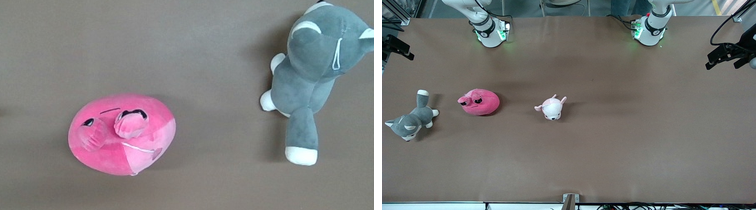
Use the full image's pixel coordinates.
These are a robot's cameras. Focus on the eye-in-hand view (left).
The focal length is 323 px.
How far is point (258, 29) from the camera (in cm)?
61.3
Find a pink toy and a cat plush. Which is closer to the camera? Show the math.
Pink toy: at (122, 134), depth ≈ 46.5 cm
Cat plush: at (316, 76), depth ≈ 51.6 cm
Compare the depths: 46.5 < 51.6
Closer: pink toy
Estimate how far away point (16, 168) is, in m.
0.676
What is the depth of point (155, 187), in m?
0.678
